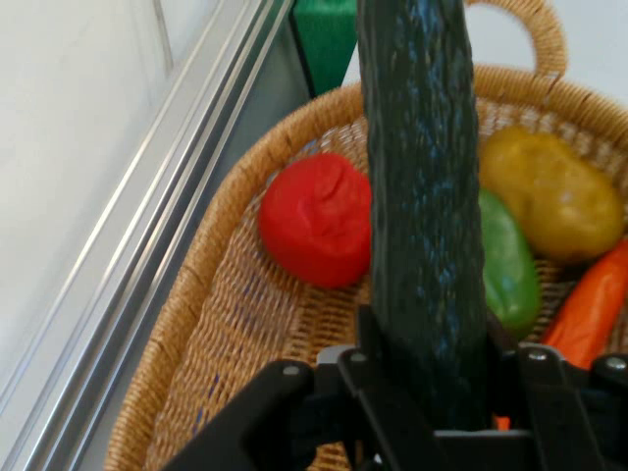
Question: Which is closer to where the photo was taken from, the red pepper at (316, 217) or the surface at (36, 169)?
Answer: Closer: the red pepper at (316, 217)

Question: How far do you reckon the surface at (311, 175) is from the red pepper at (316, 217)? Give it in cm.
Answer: Looks like 2.7 cm.

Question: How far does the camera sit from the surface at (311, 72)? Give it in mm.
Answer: About 821 mm from the camera.

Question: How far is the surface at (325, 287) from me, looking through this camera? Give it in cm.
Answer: Its depth is about 37.4 cm.

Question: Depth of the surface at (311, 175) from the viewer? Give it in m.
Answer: Looks like 0.341 m.

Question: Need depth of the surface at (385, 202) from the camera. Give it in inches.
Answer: Roughly 5.9 in.

